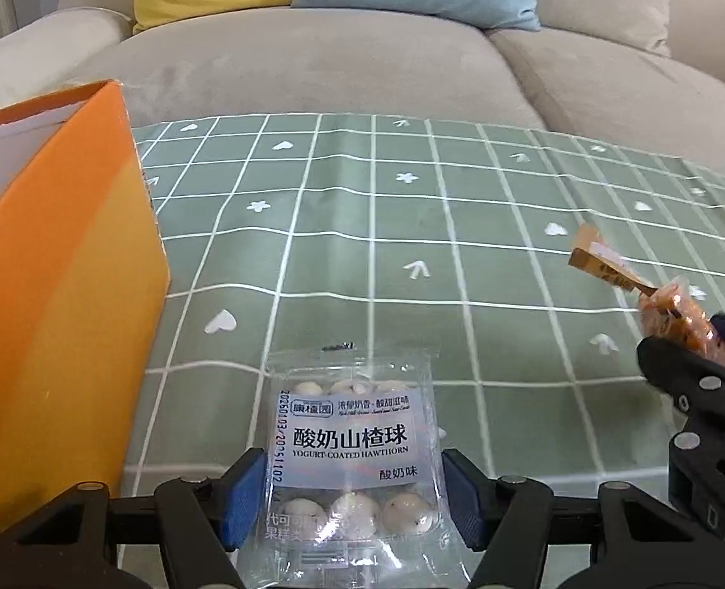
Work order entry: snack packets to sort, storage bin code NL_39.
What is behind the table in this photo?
A beige sofa with cushions on it is behind the table.
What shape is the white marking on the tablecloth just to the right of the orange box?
Heart
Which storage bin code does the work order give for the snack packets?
The work order gives storage bin code NL_39.
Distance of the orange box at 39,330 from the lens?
11.5 cm
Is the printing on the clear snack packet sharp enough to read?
Yes, the larger printing on the packet is clear enough to read.
